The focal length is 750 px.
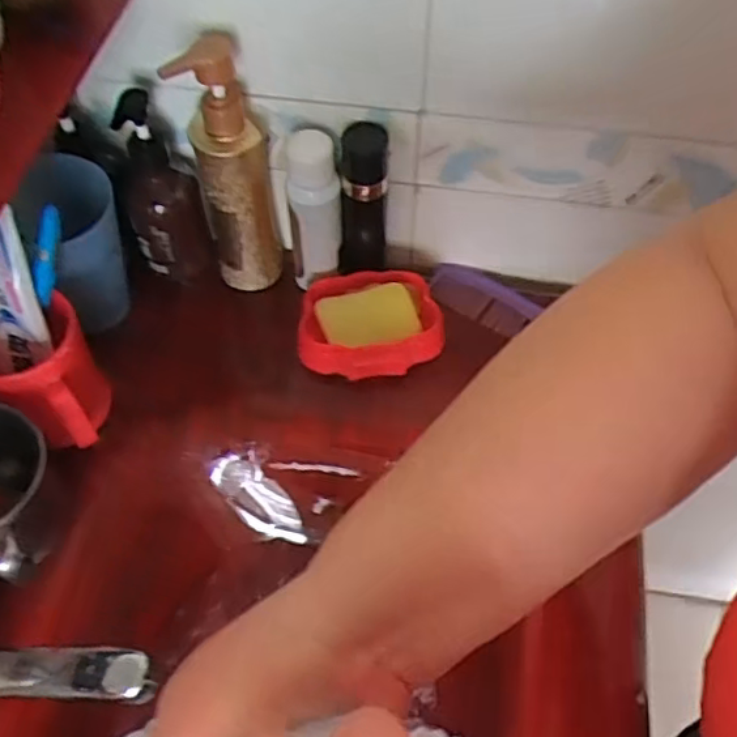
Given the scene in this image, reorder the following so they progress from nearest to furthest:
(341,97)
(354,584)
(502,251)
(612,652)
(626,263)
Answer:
1. (354,584)
2. (626,263)
3. (612,652)
4. (341,97)
5. (502,251)

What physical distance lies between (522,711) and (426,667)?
10.10 inches

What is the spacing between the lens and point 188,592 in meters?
0.592

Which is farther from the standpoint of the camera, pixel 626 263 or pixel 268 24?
pixel 268 24

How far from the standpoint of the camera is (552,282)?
677mm

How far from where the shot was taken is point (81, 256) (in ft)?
1.783

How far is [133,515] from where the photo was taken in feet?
1.918

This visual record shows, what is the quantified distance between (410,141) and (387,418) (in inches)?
8.88

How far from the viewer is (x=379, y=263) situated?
716mm

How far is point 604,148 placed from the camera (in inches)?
21.63

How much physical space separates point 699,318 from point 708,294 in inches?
0.42

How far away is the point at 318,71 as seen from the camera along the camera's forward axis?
538 millimetres

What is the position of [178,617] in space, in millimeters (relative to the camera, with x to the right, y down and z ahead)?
(-149, 195, 584)

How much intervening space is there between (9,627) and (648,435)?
0.469m

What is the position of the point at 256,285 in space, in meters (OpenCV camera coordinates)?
(-0.100, -0.074, 0.665)

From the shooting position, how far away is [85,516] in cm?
57.0

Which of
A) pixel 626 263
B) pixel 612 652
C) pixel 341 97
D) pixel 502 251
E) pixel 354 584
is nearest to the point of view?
pixel 354 584

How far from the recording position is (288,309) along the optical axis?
714mm

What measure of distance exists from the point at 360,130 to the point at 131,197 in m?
0.191

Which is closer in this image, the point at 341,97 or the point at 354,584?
the point at 354,584

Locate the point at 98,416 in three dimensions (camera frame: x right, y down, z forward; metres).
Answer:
(-0.204, 0.036, 0.565)

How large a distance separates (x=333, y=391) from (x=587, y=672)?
289 millimetres

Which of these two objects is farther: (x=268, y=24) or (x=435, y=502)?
(x=268, y=24)
